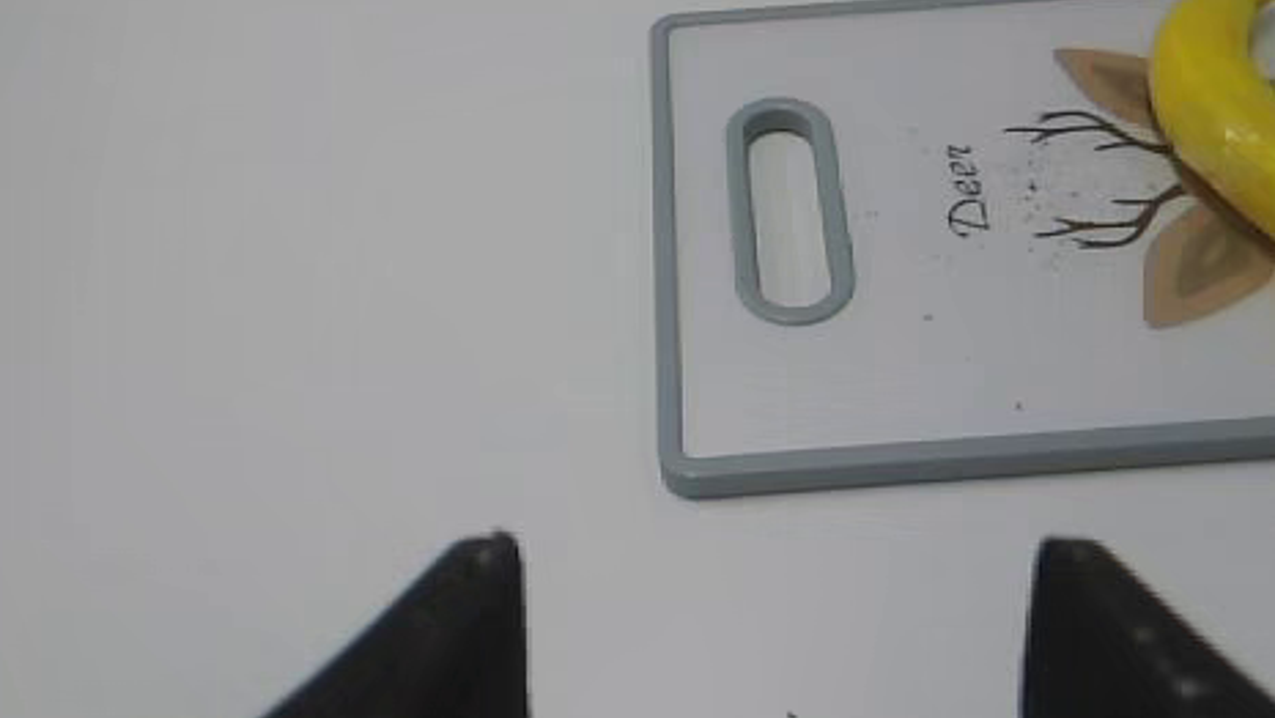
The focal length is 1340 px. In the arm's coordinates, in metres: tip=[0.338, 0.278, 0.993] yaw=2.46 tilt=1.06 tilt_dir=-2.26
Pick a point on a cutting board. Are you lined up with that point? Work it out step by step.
Cutting board: pixel (1037, 305)
Going straight down, the gripper lands: below the picture
Offset right in the picture ≈ 0.094 m
Offset up in the picture ≈ 0.231 m
Picture right, in the arm's axes = (cos(yaw), sin(yaw)) = (cos(2.46), sin(2.46)) = (-0.777, 0.630)
Picture up, in the arm's axes = (-sin(yaw), cos(yaw)) = (-0.630, -0.777)
Move = offset right × picture right + offset up × picture up = 0.094 × (-0.777, 0.630) + 0.231 × (-0.630, -0.777) = (-0.219, -0.120) m
Target = tip + move = (0.338, 0.278) + (-0.219, -0.120) = (0.119, 0.158) m
Length of the move = √((-0.219)² + (-0.120)²) = 0.250 m
Lined up (within 0.02 m)? 0.250 ≥ 0.02, so no
